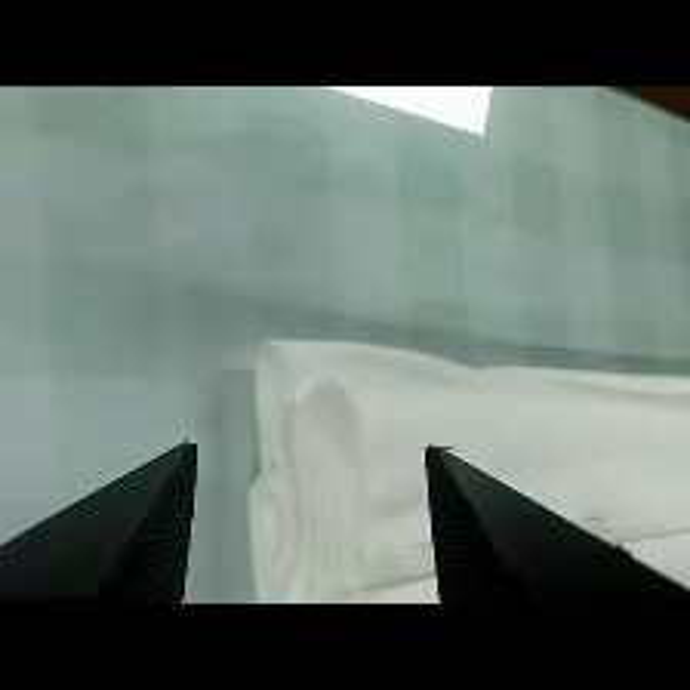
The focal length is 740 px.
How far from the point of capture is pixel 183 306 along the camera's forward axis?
0.264m

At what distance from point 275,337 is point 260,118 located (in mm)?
85

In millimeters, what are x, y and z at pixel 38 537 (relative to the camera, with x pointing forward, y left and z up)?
(83, 32, -20)

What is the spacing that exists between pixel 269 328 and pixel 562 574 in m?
0.214

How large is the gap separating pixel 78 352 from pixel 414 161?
17.3cm

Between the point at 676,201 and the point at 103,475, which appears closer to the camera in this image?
the point at 103,475

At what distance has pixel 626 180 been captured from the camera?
0.423 meters

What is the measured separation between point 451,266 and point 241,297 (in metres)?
0.110

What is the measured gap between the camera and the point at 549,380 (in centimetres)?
37.0

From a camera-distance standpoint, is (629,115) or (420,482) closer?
(420,482)

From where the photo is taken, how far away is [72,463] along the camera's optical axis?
0.788ft

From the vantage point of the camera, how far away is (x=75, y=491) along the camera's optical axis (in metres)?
0.239

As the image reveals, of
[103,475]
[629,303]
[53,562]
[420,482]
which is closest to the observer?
[53,562]

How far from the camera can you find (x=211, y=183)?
27.3 centimetres

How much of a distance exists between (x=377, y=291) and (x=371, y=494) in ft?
0.280

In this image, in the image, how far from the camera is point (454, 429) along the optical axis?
334 millimetres

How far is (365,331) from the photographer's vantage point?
1.013 feet

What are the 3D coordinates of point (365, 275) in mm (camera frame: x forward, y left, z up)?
(311, -18, 34)

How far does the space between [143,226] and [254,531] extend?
0.386ft

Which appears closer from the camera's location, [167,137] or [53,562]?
[53,562]

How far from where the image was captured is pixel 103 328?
0.248m

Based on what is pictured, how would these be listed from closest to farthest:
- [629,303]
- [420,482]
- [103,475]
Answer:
[103,475], [420,482], [629,303]

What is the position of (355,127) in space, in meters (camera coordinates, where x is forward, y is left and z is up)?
(0.313, -0.014, 0.097)
